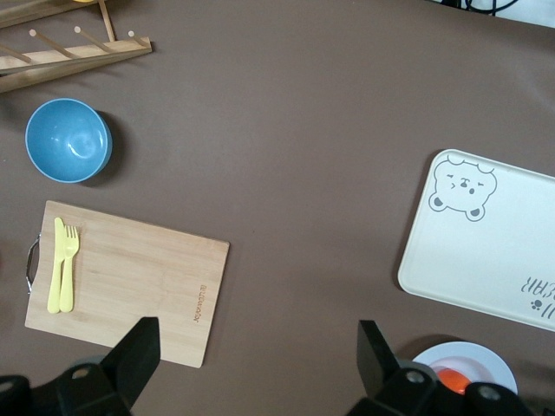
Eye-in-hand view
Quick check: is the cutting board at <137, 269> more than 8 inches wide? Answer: yes
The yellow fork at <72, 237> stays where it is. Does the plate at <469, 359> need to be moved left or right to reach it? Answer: left
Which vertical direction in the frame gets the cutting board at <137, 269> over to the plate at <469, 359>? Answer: down
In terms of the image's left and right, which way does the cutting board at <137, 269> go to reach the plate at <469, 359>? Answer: right
